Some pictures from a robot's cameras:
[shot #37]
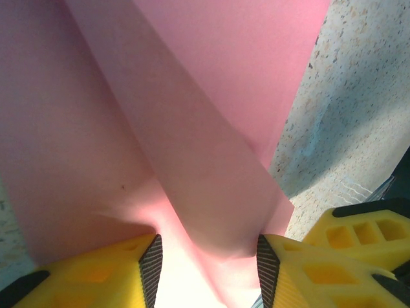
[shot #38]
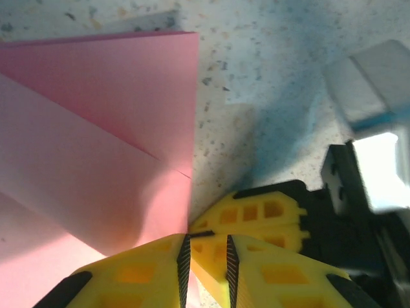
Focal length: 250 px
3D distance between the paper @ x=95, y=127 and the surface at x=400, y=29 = 25.2 centimeters
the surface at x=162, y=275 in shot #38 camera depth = 6.1 centimeters
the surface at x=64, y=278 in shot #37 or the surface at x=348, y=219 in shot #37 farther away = the surface at x=348, y=219 in shot #37
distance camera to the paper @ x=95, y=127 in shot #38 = 7.5 centimeters
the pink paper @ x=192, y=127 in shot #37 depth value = 7.4 centimeters
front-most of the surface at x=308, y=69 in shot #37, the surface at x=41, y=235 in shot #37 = the surface at x=41, y=235 in shot #37
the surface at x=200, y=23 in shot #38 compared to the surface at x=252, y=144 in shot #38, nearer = the surface at x=200, y=23 in shot #38
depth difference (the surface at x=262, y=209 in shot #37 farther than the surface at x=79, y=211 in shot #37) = 4.4 centimeters
